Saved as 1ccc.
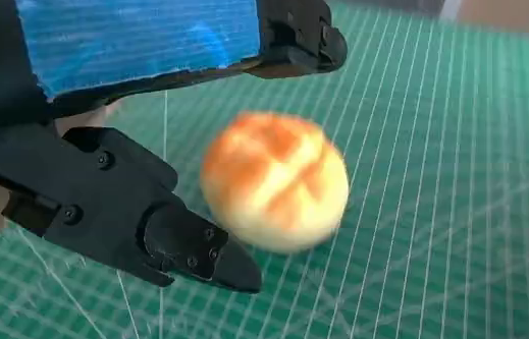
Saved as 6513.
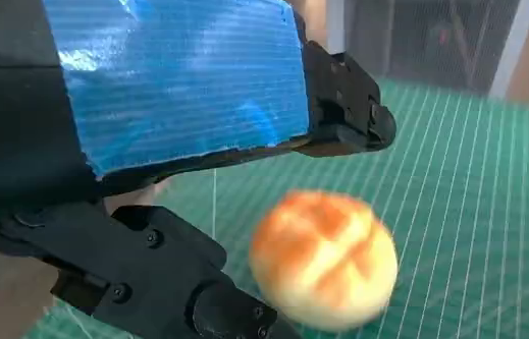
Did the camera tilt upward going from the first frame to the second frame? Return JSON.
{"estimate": "yes"}
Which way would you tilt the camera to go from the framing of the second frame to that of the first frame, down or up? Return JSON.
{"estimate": "down"}
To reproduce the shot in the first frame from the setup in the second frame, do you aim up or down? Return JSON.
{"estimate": "down"}
